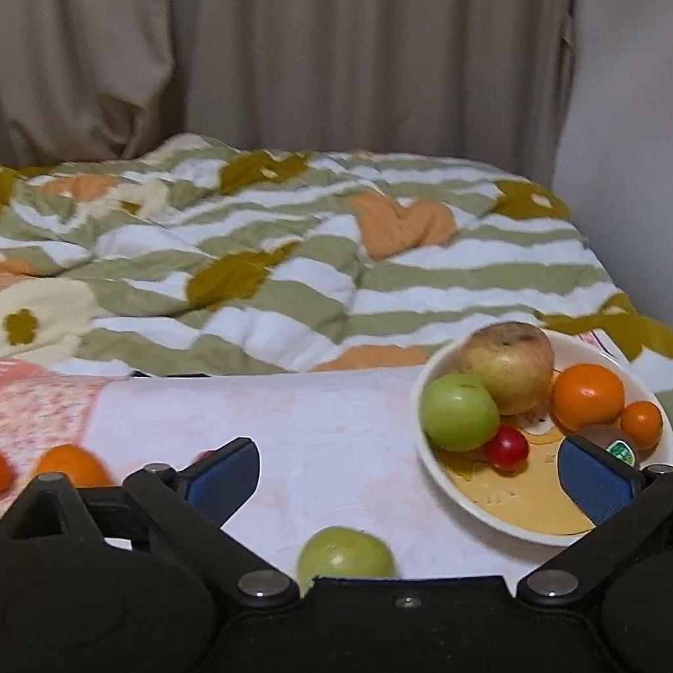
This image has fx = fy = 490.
1. For a two-finger grasp, how wide is the green apple at (459, 411)? A rough figure will do. Say it as you would aloud.
five centimetres
2. how far apart the small orange at (586, 390) and the green apple at (459, 411)
A rough figure will do. Say it as you would aloud.
eleven centimetres
3. The heaped striped quilt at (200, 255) vs the small orange at (586, 390), which is nearer the lens?
the small orange
